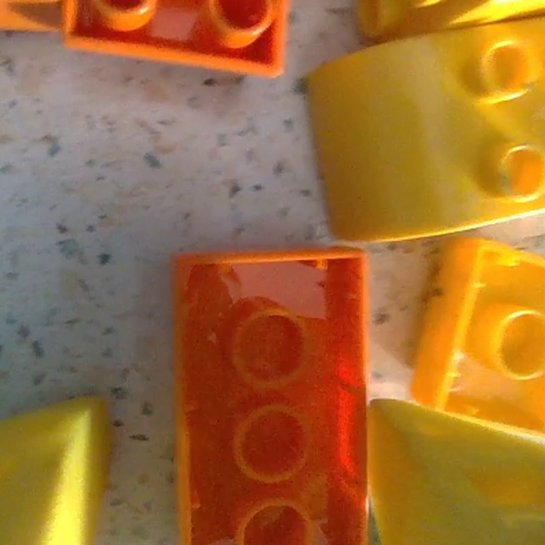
1. Report fingertip-to-upside-down orange brick at (270, 395) range. No need to be exact.
9 millimetres
